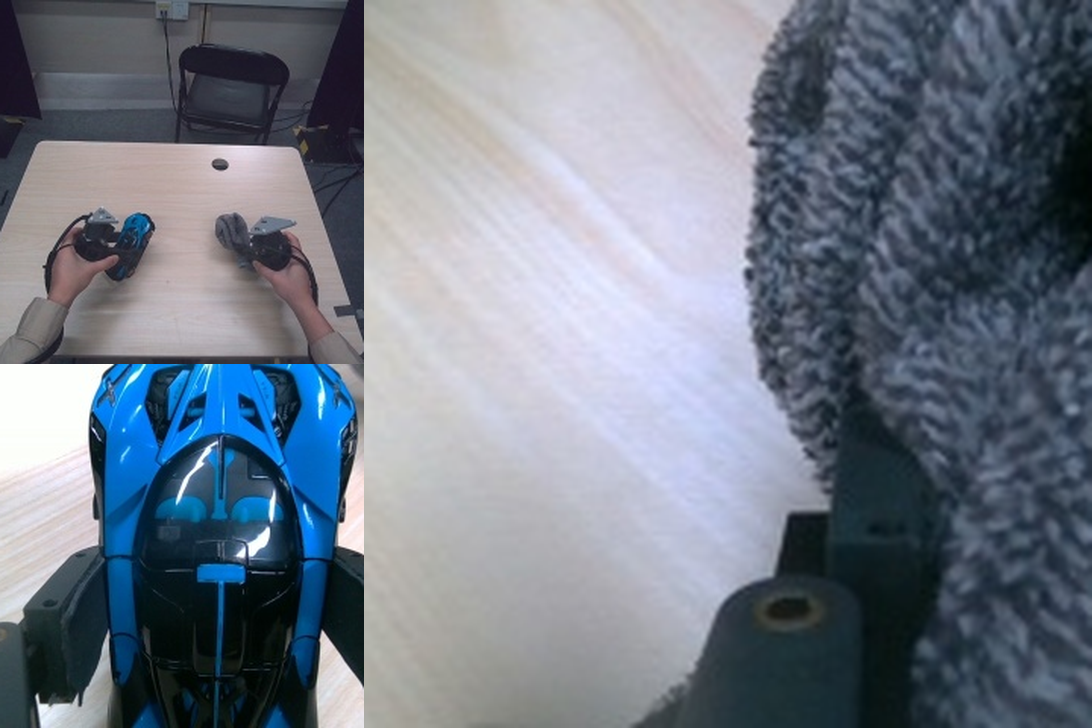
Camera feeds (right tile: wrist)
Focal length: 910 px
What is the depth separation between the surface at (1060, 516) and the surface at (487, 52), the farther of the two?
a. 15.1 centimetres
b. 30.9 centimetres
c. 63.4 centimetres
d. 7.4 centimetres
a.
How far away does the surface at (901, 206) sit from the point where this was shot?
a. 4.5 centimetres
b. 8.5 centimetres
b.
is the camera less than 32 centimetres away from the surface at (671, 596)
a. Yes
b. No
a.
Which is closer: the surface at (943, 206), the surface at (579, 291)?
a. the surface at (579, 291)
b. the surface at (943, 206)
b.
